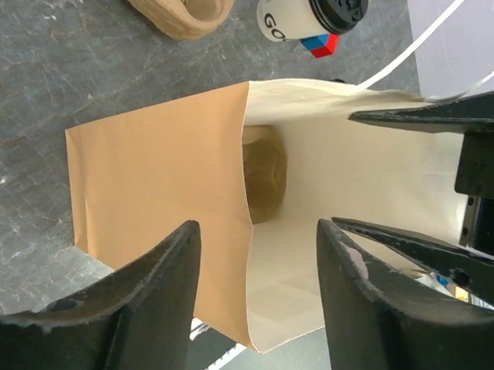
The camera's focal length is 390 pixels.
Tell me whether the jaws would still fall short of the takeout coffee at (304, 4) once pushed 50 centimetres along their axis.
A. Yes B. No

B

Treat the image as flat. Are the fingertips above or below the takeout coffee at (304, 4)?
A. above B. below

B

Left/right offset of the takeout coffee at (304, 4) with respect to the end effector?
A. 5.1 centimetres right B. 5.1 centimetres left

A

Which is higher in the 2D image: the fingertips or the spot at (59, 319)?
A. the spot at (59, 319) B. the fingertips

B

